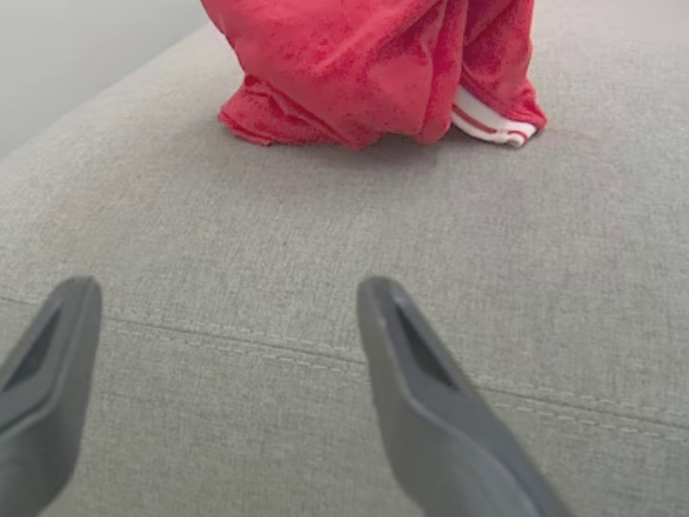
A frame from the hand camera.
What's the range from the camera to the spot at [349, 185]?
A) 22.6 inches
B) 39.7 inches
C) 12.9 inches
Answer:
C
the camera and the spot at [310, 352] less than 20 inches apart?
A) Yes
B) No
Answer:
A
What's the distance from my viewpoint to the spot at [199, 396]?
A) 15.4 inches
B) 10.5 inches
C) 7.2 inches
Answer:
B
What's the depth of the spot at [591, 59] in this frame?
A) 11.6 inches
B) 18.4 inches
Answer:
B
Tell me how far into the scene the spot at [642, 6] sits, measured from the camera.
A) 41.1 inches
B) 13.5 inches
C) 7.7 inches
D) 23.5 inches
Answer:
D
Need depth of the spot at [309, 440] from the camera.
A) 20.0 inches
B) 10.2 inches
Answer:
B
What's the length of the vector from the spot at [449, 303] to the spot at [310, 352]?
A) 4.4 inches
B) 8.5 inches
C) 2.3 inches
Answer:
C
